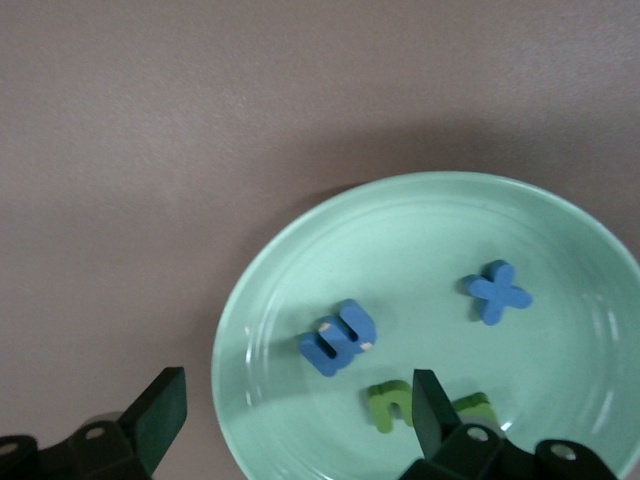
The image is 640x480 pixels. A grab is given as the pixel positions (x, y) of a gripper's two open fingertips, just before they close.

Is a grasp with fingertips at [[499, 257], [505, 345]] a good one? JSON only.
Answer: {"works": false, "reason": "slips"}

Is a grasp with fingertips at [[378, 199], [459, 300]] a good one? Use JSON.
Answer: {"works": false, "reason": "slips"}

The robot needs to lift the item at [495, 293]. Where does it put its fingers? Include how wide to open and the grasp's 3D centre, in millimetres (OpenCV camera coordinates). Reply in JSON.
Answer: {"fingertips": [[440, 272], [552, 310]], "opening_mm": 57, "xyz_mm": [82, 22, 181]}

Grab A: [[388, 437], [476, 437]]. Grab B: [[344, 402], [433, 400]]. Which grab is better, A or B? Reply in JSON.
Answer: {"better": "B", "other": "misses"}

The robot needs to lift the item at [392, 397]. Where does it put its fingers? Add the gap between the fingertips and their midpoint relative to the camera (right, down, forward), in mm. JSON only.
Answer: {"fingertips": [[348, 403], [428, 402]], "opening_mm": 41, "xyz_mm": [34, 82, 200]}

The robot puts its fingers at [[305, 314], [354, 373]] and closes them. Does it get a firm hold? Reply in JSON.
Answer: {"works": true}

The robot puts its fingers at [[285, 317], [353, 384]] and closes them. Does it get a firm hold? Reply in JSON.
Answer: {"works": true}

